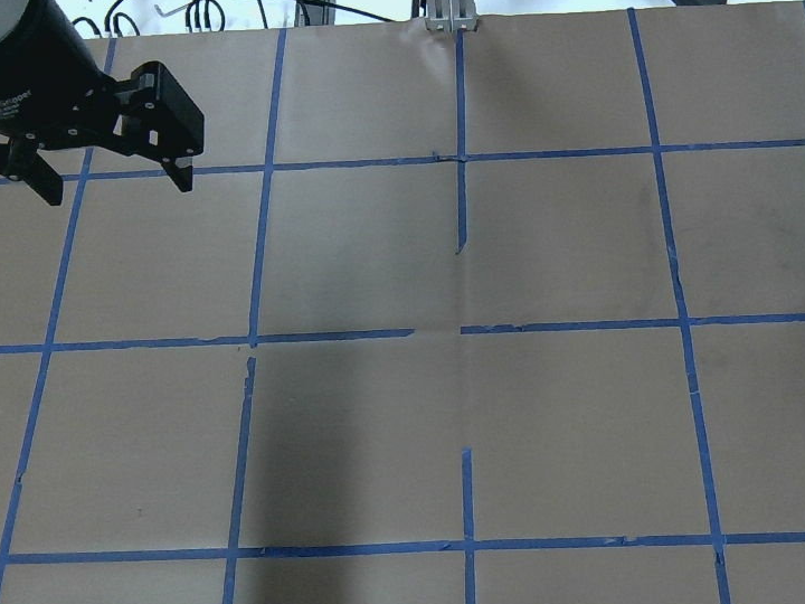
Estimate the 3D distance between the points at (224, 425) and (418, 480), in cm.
22.4
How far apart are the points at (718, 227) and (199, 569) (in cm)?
68.9
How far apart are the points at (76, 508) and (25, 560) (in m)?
0.068
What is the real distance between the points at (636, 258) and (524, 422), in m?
0.241
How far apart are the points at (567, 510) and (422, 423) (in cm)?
17.8
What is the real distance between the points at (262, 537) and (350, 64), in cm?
63.1
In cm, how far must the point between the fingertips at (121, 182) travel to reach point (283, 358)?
36.5
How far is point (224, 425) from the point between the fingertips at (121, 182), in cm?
37.2
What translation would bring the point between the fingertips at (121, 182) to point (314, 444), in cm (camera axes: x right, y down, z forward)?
8.4, 22.0, 29.5
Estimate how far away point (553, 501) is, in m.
0.798
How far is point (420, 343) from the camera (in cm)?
87.7
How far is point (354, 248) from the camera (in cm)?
93.9
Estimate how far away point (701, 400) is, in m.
0.834
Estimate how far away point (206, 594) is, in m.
0.779
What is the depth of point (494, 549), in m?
0.780
